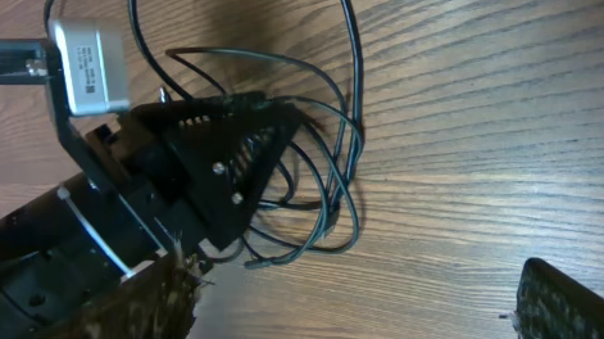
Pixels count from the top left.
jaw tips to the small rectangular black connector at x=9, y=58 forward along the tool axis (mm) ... 89
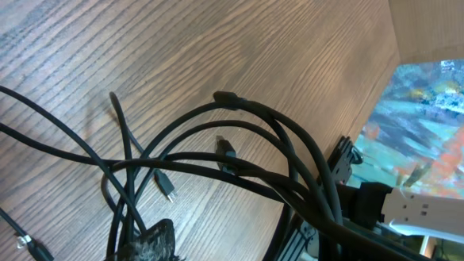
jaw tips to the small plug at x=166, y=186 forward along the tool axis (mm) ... 193
